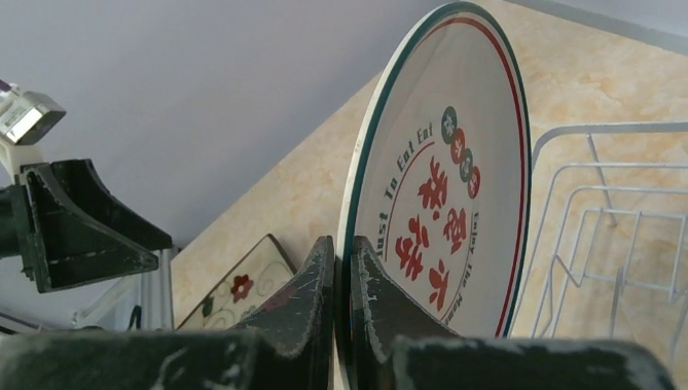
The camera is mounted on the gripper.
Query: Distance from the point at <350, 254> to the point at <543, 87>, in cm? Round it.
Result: approx. 48 cm
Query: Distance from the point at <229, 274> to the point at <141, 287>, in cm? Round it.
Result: approx. 26 cm
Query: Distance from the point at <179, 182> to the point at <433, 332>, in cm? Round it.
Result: approx. 79 cm
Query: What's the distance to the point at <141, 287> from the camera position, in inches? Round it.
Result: approx. 32 in
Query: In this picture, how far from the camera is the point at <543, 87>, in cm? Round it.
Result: approx. 51 cm
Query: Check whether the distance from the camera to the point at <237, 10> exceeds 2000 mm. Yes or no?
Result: no
